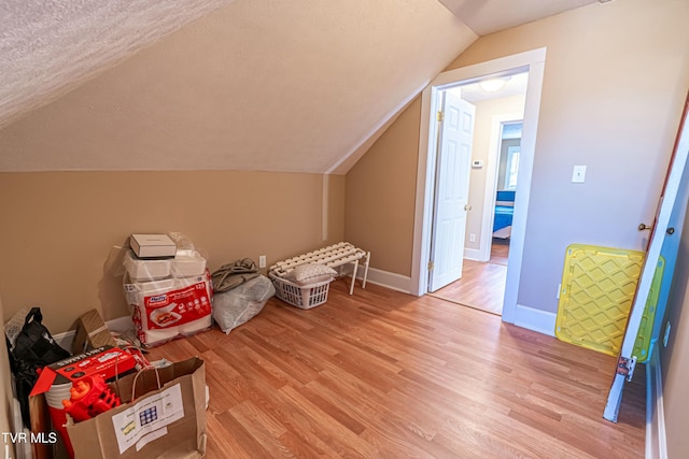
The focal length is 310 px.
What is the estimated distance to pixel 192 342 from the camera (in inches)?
83.3

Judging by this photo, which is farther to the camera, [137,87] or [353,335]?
[353,335]

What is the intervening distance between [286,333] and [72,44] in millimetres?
1979

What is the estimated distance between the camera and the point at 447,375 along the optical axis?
182 centimetres

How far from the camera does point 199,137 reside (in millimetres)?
2096

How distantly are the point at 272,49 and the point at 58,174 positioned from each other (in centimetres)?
148

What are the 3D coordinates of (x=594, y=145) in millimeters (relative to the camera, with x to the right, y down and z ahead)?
(1653, -554, 2027)

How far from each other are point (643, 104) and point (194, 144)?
2.86 meters

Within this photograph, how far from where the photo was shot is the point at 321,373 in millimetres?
1809

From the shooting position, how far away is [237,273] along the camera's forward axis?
2.44 meters

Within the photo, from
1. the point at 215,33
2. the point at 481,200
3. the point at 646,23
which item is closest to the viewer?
the point at 215,33

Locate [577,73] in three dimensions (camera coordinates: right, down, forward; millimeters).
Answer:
(1555, -1042, 2049)

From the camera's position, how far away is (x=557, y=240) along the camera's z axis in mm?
2223

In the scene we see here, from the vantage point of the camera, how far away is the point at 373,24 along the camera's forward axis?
1873 mm

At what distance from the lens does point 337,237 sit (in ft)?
11.8

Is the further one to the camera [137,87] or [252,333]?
[252,333]

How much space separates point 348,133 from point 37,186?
2.20m

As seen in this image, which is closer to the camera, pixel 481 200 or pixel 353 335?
pixel 353 335

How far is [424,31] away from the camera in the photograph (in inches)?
83.9

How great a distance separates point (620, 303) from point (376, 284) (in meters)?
1.98

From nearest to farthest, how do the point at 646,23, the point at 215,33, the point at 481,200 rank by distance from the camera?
the point at 215,33 < the point at 646,23 < the point at 481,200

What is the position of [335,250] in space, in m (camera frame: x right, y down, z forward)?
(-0.10, 0.23, 3.21)

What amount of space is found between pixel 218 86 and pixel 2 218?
138cm
